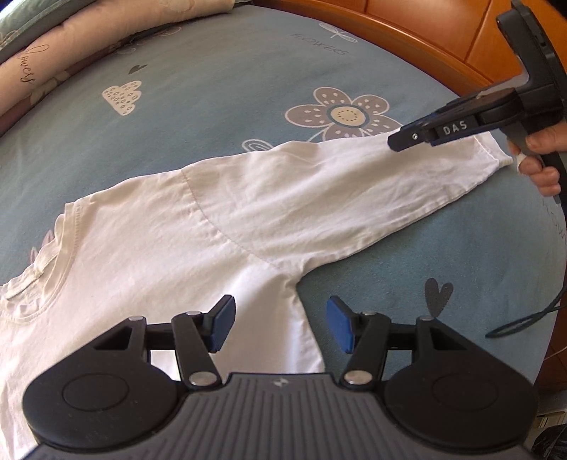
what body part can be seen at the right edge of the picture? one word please hand
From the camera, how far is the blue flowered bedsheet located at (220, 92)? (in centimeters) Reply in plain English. The blue flowered bedsheet located at (220, 92) sits about 34 cm away.
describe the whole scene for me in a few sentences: a white long-sleeved garment is spread out on a grey-blue sheet printed with flowers and hearts. a hand on the right holds a black gripper device near the end of one sleeve, and two black gripper jaws stick up at the bottom of the view. there's a brown padded edge in the top right corner and a pinkish piece of bedding in the top left.
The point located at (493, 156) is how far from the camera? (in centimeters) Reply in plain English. 30 cm.
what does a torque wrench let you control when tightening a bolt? how tightly it's turned
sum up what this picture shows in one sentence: a white long-sleeved top is laid out on a patterned bed while someone holds a black gripper by its sleeve.
